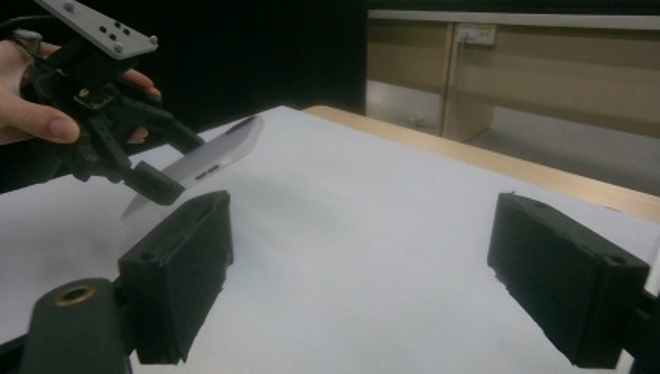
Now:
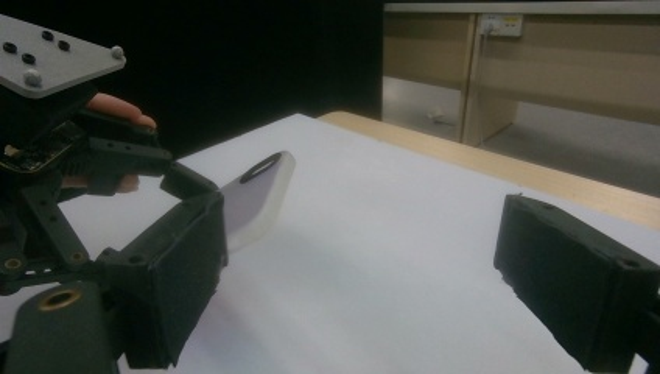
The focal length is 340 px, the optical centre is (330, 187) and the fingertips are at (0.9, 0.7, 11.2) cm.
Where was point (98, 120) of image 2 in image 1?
[126, 86]
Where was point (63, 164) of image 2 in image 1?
[106, 109]
